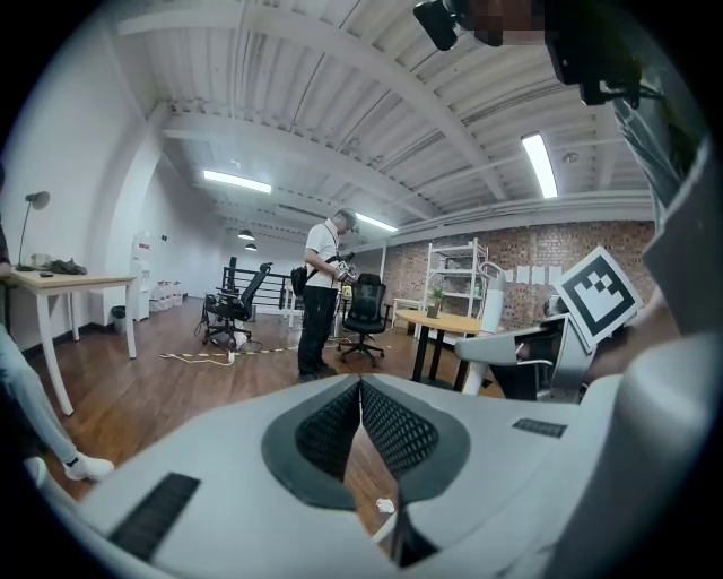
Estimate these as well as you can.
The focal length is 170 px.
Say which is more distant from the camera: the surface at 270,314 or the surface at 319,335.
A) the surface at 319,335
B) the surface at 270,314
B)
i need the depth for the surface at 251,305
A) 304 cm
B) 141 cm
A)
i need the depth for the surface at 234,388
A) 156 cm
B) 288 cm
A)
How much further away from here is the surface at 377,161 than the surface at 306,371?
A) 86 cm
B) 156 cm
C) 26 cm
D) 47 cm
B)
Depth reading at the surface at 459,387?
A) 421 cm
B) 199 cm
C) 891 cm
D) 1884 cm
B)
